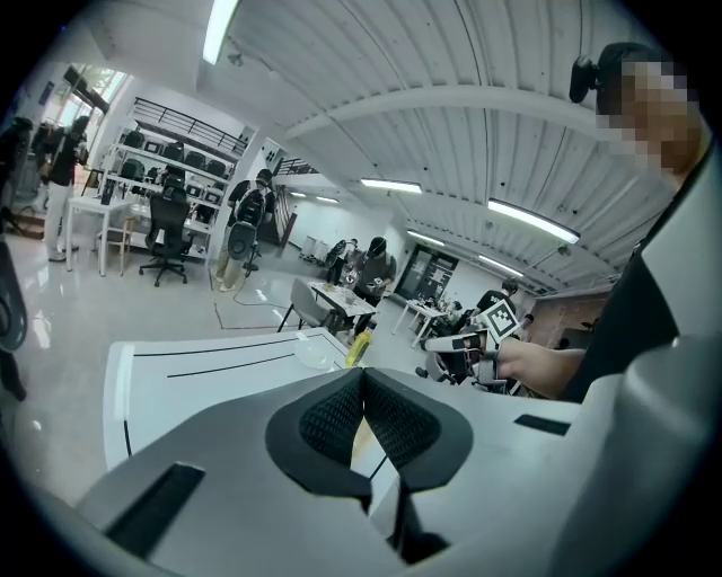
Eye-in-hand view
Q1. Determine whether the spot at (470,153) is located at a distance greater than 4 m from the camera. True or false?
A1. false

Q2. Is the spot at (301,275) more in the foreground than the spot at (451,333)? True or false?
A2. false

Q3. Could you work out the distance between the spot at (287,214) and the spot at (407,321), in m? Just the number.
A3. 5.65

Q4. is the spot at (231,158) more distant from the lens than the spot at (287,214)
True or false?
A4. false

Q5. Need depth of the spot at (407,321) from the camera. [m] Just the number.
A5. 4.89

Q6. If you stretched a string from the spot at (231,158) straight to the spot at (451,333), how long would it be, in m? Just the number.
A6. 5.35

